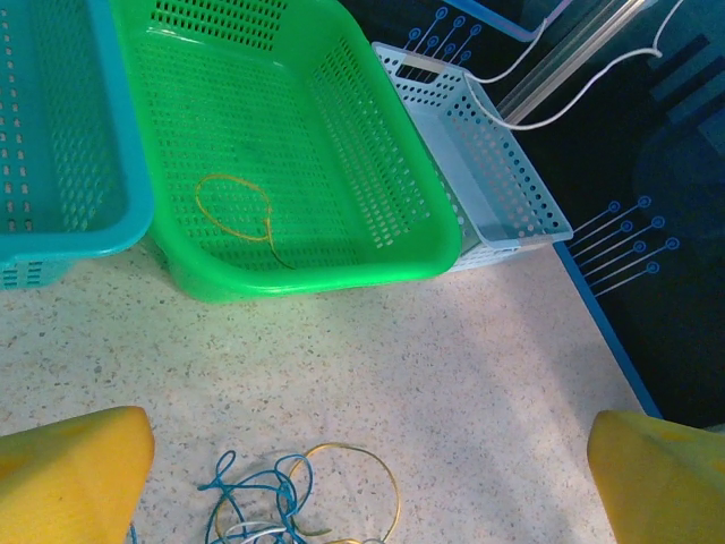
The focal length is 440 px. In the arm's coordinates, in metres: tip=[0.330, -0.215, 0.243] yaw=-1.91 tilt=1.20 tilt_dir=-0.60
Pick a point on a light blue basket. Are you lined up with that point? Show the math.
Light blue basket: pixel (74, 186)
Spot straight below the gripper: (144, 536)
Offset right in the picture ≈ -0.106 m
Offset up in the picture ≈ 0.184 m
Picture right, in the arm's axes = (cos(yaw), sin(yaw)) = (cos(-1.91), sin(-1.91)) = (-0.333, -0.943)
Picture up, in the arm's axes = (-sin(yaw), cos(yaw)) = (0.943, -0.333)
Move = offset right × picture right + offset up × picture up = -0.106 × (-0.333, -0.943) + 0.184 × (0.943, -0.333) = (0.209, 0.039) m
Goal = tip + move = (0.330, -0.215) + (0.209, 0.039) = (0.539, -0.176) m
Length of the move = √(0.209² + 0.039²) = 0.213 m
Lined up (within 0.02 m)? 0.213 ≥ 0.02, so no
